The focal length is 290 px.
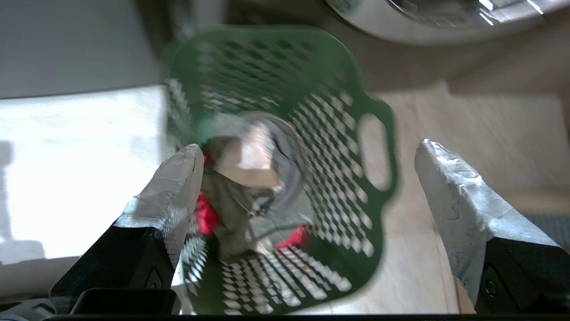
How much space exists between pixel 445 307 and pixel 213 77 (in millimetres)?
798

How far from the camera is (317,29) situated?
430 mm

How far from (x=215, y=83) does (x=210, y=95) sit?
0.036 m

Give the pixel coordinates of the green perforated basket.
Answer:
(285, 147)

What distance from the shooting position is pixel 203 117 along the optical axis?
1.975 feet

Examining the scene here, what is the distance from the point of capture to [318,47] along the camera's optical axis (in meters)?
0.430

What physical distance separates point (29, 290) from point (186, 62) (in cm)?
49.8

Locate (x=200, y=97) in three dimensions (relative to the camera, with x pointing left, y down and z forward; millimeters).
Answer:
(159, -118, 539)

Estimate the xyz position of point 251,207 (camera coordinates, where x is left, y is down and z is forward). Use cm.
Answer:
(6.7, 9.3, 57.4)

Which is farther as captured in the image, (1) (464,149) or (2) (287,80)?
(1) (464,149)

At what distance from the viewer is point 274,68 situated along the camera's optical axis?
0.494m

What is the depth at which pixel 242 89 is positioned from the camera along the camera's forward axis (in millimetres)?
552

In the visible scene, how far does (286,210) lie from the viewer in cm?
59.8

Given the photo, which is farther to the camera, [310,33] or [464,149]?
[464,149]

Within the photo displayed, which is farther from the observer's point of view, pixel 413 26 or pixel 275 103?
pixel 275 103

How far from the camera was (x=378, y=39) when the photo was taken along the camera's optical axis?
1.655 ft

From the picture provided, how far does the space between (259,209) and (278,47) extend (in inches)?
12.15

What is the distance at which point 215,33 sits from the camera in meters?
0.398
